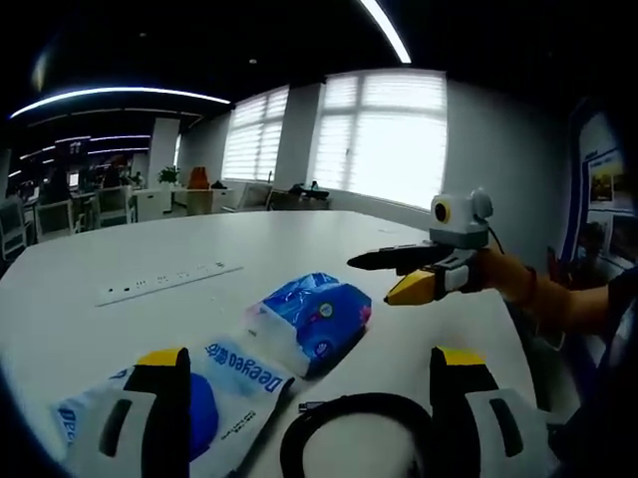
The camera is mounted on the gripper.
Work out how far the spot at pixel (384, 171) is from the camera's viewpoint.
About 7.0 ft

What depth does the camera see the spot at pixel (161, 157) at?
About 14.0 ft

The spot at pixel (274, 111) and the spot at pixel (208, 250): which one is nearer to the camera?
The spot at pixel (208, 250)

the depth at the spot at pixel (401, 154)?
About 6.5 ft

